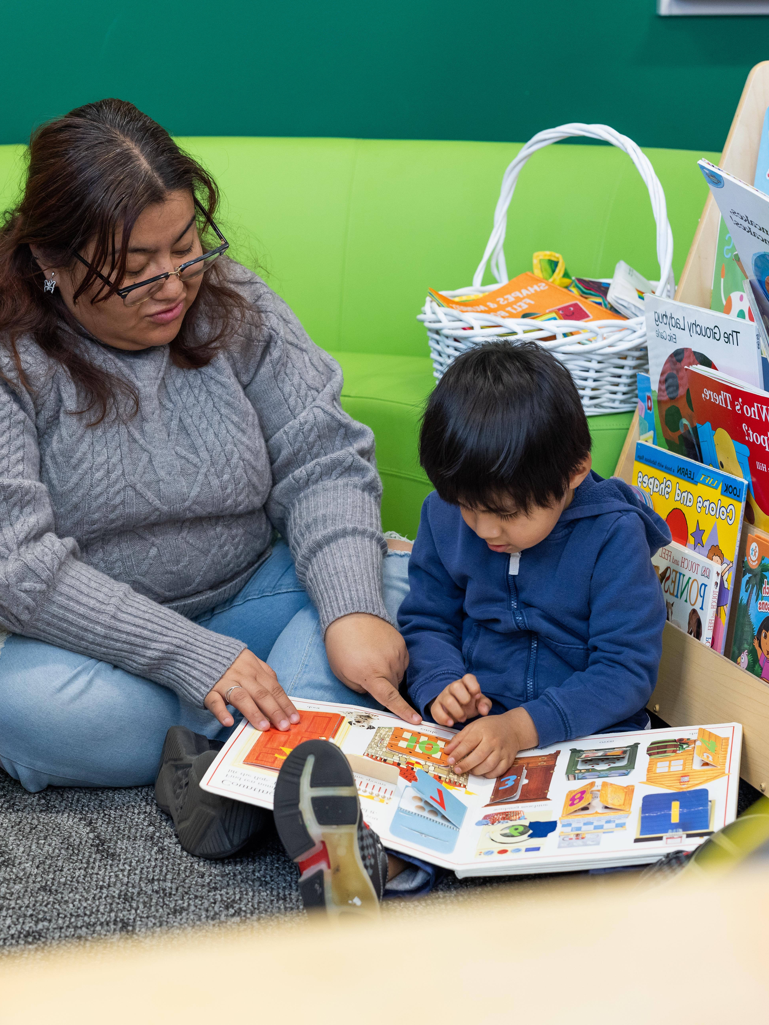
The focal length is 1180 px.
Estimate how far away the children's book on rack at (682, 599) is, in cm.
150.8
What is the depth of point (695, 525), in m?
1.492
